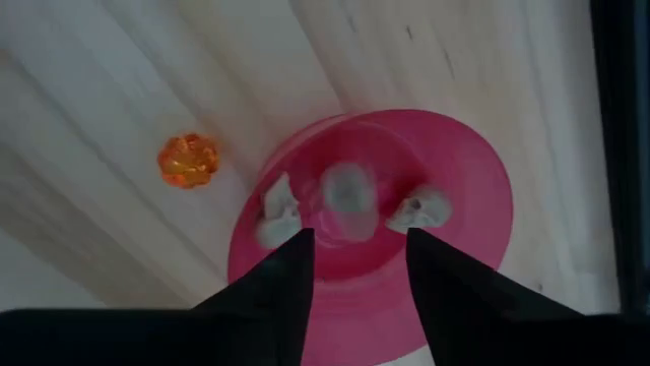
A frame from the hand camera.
Question: how far do the fingers have to go forward to get to the orange bead seen at x=188, y=156
Answer: ~1.2 inches

Question: In image space from the wrist cam, does the gripper go up or down toward the orange bead seen at x=188, y=156?
Answer: up

Question: Left/right offset of the orange bead seen at x=188, y=156 with respect to the end effector?
Answer: 2.6 inches to the left

